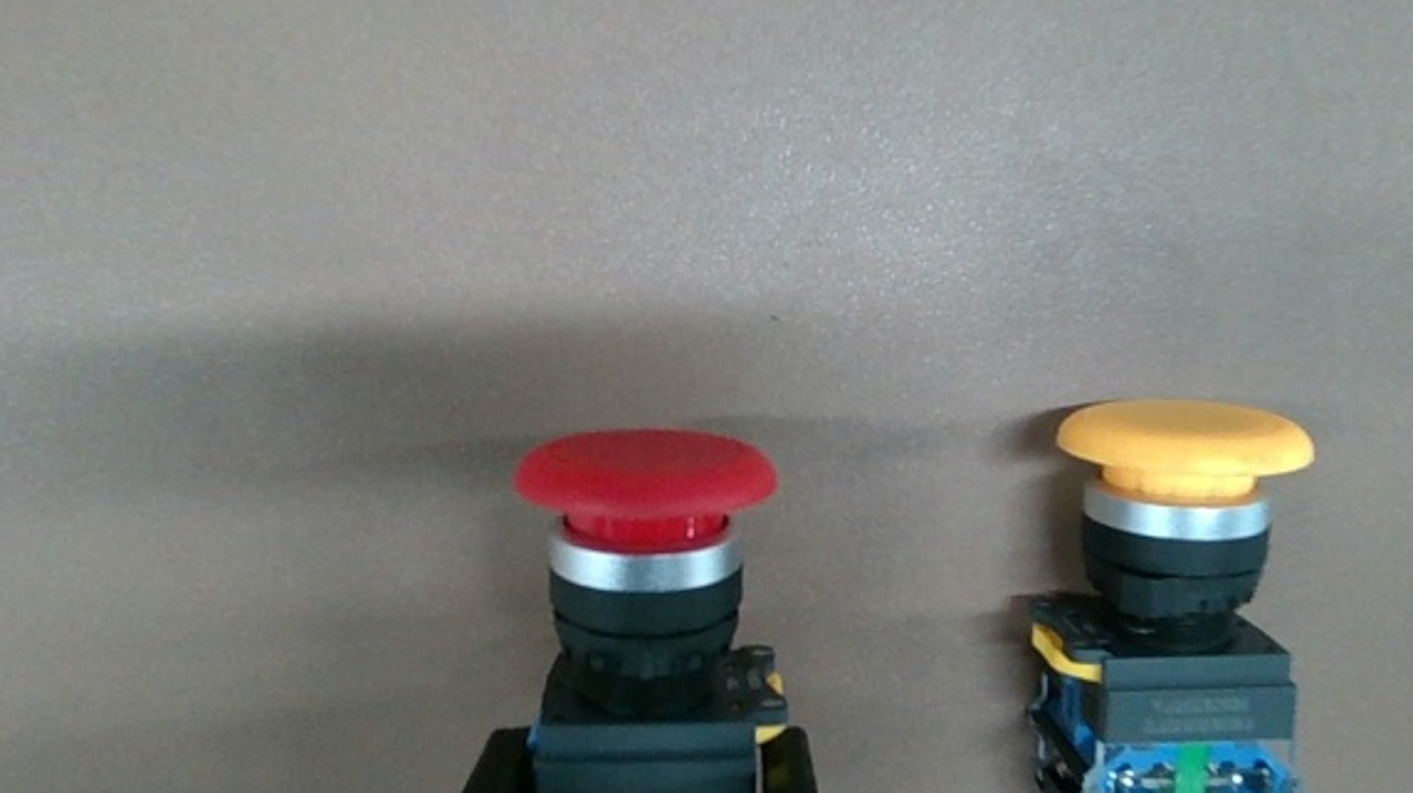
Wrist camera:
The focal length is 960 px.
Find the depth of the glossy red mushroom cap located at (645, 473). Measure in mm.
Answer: approximately 134 mm
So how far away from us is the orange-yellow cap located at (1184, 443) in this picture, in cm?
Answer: approximately 15.0 cm
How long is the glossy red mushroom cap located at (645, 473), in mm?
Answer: approximately 36 mm
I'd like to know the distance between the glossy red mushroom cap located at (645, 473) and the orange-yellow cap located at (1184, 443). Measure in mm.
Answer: approximately 85 mm
